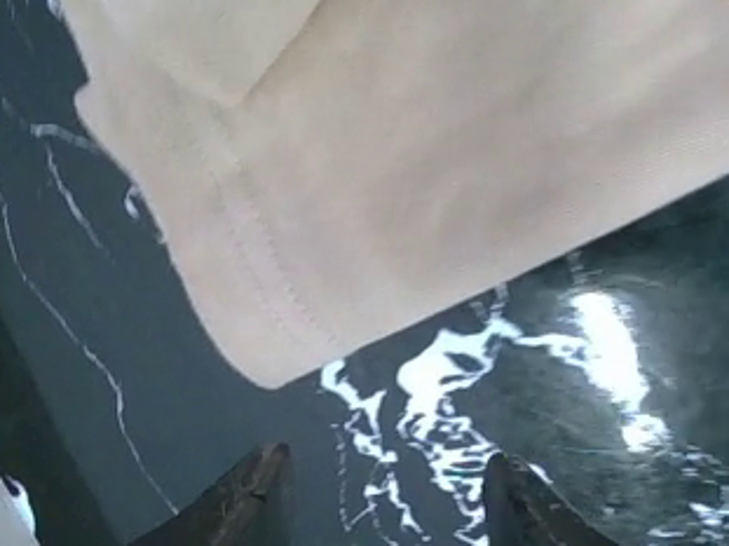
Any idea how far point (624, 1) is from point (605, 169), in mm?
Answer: roughly 28 mm
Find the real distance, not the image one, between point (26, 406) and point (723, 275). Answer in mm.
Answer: roughly 173 mm
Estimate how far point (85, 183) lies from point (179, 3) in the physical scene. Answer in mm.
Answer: roughly 60 mm
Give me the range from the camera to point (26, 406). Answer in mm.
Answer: roughly 238 mm
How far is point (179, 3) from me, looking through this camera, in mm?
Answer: roughly 164 mm
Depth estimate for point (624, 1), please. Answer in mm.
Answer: roughly 153 mm
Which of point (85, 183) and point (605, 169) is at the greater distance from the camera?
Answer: point (85, 183)
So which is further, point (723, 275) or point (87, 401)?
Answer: point (87, 401)
